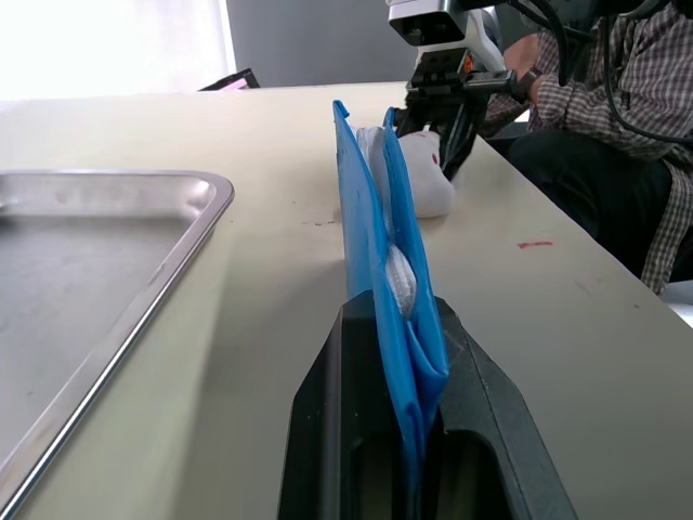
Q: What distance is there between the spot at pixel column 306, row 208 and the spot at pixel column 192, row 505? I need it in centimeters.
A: 20.4 cm
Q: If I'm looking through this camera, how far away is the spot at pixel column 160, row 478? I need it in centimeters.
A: 13.5 cm
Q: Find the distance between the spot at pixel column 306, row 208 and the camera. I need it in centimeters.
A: 29.8 cm
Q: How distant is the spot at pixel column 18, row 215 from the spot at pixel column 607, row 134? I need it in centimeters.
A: 91.6 cm
